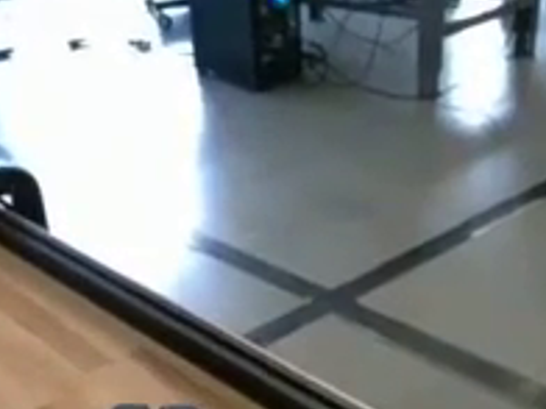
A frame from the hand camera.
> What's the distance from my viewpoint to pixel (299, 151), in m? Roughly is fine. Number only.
3.1
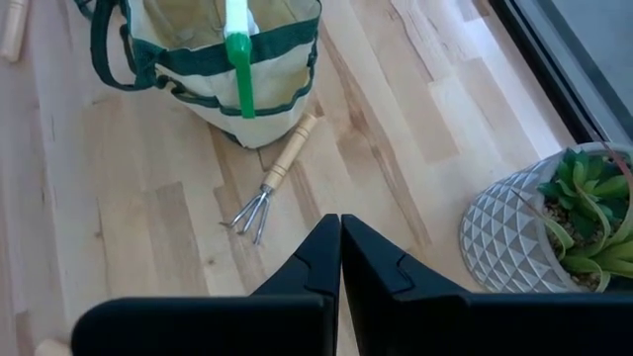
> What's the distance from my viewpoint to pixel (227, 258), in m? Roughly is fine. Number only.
0.3
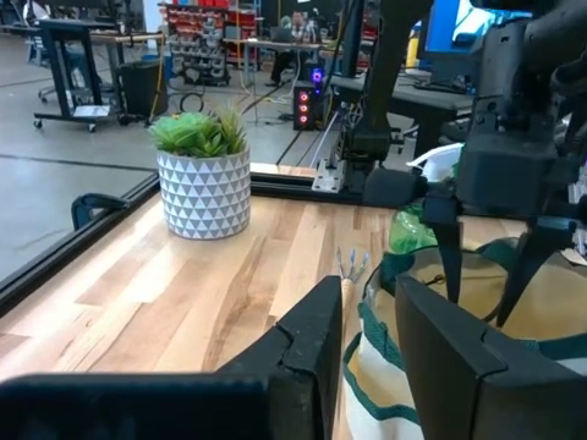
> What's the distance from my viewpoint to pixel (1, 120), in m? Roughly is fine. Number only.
4.2
